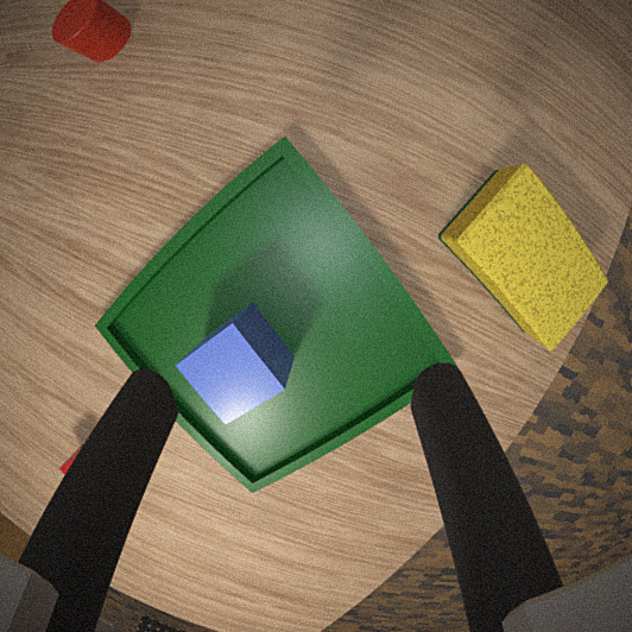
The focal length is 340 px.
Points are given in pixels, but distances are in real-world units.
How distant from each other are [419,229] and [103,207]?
0.208m

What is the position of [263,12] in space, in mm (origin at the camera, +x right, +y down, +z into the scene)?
(-34, -192, 155)

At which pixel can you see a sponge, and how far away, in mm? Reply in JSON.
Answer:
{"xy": [526, 253], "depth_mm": 152}

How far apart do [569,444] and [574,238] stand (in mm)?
1380

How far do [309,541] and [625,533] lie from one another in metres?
2.570

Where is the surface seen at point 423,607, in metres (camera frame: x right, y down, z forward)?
(0.624, 1.706, 1.423)

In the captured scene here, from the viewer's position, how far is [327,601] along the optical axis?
307mm

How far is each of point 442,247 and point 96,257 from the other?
0.231 m

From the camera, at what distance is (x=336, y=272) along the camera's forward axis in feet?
0.648

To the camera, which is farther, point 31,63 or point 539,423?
point 539,423

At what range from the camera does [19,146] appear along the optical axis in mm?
184

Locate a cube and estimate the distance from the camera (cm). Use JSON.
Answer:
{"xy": [239, 365], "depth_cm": 17.1}

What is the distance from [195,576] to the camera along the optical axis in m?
0.310

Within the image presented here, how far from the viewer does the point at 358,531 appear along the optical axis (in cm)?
26.3

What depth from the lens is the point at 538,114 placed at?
0.161 meters

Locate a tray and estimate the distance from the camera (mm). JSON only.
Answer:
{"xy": [305, 301], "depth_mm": 204}

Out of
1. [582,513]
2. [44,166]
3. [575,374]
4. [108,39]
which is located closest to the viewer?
[108,39]

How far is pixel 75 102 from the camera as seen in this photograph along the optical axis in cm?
17.4

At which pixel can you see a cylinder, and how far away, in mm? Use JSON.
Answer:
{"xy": [92, 27], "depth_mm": 125}

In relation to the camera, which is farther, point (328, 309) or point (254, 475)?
point (254, 475)

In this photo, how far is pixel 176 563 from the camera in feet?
0.998
